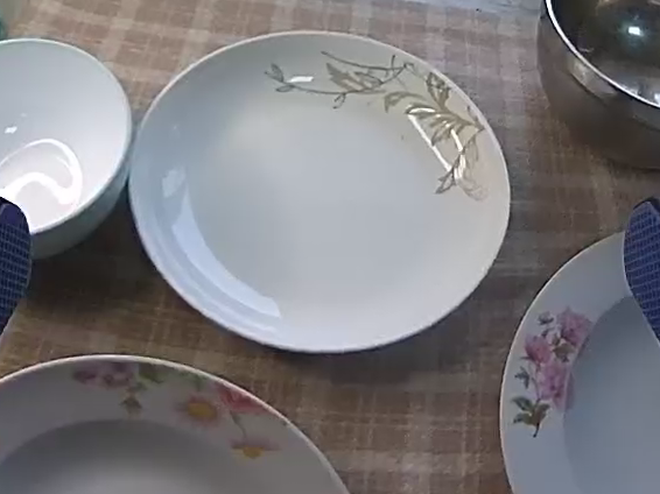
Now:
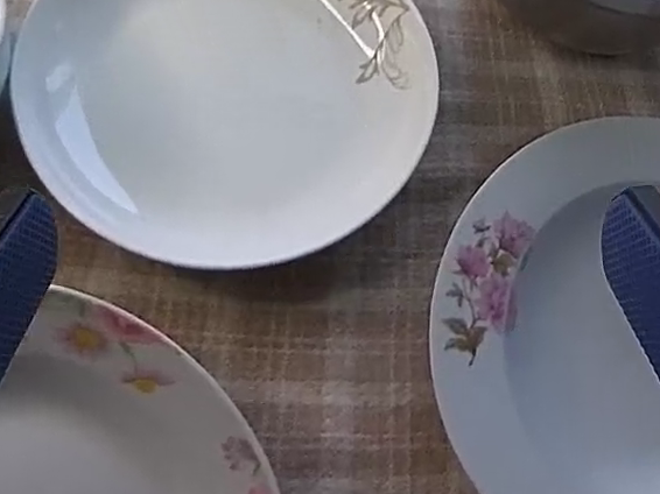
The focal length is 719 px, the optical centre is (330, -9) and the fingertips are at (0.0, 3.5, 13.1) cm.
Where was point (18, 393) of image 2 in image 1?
[131, 456]
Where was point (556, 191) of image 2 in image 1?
[611, 289]
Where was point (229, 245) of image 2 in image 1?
[322, 331]
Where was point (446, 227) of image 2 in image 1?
[514, 320]
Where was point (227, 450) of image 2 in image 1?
out of view
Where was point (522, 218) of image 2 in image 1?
[581, 312]
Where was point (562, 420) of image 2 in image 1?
[613, 485]
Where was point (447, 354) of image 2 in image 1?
[515, 427]
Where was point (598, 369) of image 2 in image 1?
[650, 441]
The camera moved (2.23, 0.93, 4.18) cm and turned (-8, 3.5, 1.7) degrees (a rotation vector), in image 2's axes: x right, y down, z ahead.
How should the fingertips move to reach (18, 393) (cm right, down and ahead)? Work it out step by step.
Match in image 1: (131, 456)
Lens distortion: too large to triangulate
Depth by eye ≈ 21.0 cm
Right of the camera ≈ -11.2 cm
Down from the camera ≈ 14.4 cm
Offset = (right, down, depth) - fingertips = (-11.2, 14.4, 21.0) - (0.0, 3.5, 13.1) = (-11.2, 10.9, 7.9) cm
Between the fingers? no
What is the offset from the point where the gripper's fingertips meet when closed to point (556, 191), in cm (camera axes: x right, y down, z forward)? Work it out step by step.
Match in image 1: (611, 289)
Lens distortion: too large to triangulate
Depth by eye ≈ 27.9 cm
Right of the camera ≈ 9.3 cm
Down from the camera ≈ 8.3 cm
Offset = (right, down, depth) - fingertips = (9.3, 8.3, 27.9) - (0.0, 3.5, 13.1) = (9.3, 4.8, 14.8) cm
Between the fingers? no
